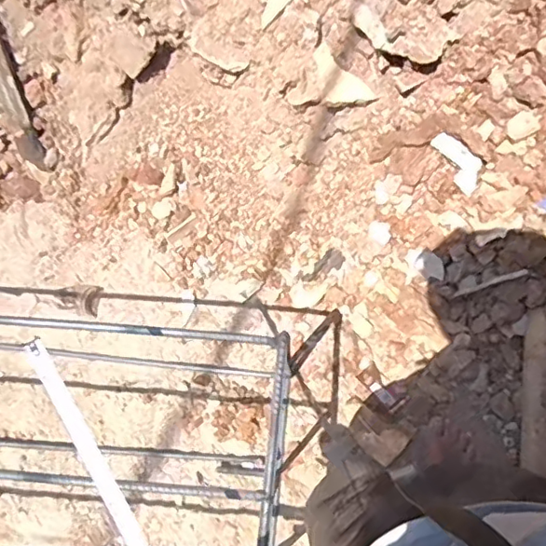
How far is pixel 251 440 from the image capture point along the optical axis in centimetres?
115.7

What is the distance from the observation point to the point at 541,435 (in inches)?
41.29

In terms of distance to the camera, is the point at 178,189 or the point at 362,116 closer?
the point at 362,116

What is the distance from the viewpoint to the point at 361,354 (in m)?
1.19

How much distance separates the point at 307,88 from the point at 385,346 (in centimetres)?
53.8

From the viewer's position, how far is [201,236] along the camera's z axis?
4.121 feet

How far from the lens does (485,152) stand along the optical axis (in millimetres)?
1025

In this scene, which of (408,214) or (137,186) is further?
(137,186)

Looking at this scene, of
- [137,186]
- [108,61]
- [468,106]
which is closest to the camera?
[468,106]

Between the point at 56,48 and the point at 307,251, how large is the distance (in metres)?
0.68

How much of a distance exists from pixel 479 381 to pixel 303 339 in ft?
1.18

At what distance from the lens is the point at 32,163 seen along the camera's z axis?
4.166 feet

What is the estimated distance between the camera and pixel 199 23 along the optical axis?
1.09 meters

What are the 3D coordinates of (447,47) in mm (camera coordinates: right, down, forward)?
(298, -384, 989)

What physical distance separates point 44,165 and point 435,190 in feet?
2.78

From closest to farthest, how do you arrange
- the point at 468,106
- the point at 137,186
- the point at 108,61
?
1. the point at 468,106
2. the point at 108,61
3. the point at 137,186

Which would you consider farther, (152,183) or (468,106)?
(152,183)

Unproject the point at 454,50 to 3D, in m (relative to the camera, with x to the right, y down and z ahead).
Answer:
(0.310, -0.380, 0.992)

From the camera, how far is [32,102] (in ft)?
4.04

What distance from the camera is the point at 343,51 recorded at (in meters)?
1.03

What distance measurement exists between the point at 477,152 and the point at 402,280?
0.28m

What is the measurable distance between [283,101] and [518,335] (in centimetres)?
64.9

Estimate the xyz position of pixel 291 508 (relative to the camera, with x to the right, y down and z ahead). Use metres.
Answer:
(0.036, 0.466, 1.124)
